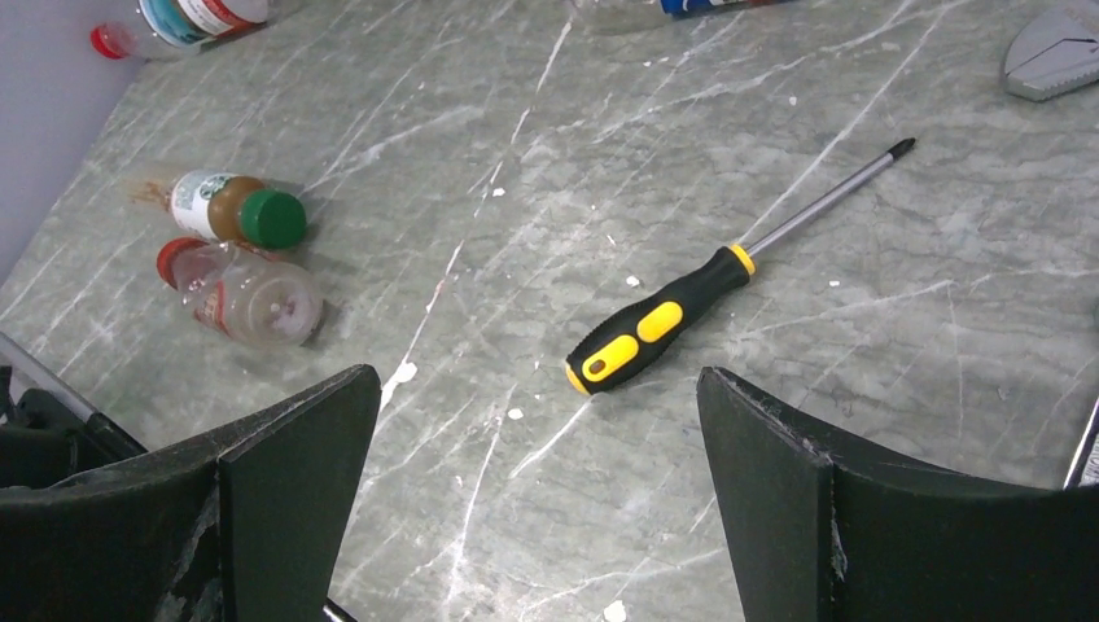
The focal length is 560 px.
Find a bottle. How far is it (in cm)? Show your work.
Pixel: (253, 298)
Edges: (223, 333), (251, 251)
Size in the image = √((251 - 223)² + (333 - 251)²) = 87 px
Physical size ≈ 5.4 cm
Distance = focal length · physical size / size in the image = 560 · 5.4 / 87 = 34.8 cm
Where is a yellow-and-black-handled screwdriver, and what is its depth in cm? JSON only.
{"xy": [627, 342], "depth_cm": 26.1}
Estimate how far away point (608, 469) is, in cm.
27.4
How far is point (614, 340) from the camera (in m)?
0.26
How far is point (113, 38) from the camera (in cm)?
55.8
